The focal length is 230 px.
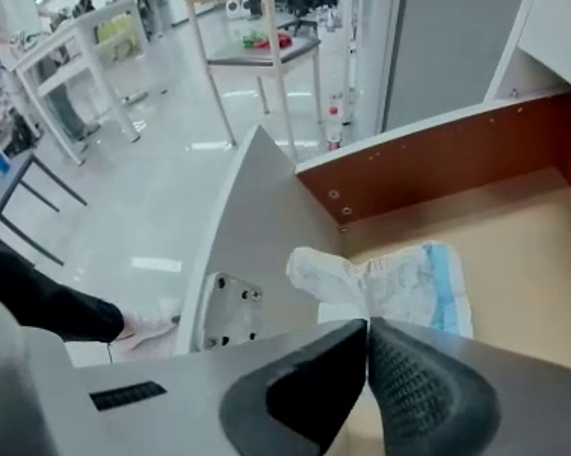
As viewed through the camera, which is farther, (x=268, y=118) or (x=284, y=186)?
(x=268, y=118)

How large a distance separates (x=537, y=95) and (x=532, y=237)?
5.48 inches

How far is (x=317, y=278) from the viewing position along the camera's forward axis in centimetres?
13.8

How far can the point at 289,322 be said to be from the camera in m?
0.185

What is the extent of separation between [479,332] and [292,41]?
45.33 inches

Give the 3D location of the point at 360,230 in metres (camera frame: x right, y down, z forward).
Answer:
(0.092, 0.004, 0.277)

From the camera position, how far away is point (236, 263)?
156 mm

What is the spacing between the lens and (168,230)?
1014 mm

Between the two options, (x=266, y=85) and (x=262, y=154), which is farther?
(x=266, y=85)

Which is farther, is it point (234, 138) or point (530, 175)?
point (234, 138)

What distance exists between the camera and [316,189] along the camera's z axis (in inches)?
9.75

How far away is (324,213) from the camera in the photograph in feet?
0.887

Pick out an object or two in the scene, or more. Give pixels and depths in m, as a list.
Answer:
- wad [385, 280]: 0.130 m

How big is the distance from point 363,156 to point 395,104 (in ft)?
1.494

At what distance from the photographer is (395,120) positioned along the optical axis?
21.53 inches

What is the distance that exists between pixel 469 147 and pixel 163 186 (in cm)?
129.5

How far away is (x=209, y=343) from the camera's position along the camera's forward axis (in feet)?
0.397

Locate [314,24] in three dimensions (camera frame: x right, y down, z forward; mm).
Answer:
(188, -2613, 2340)
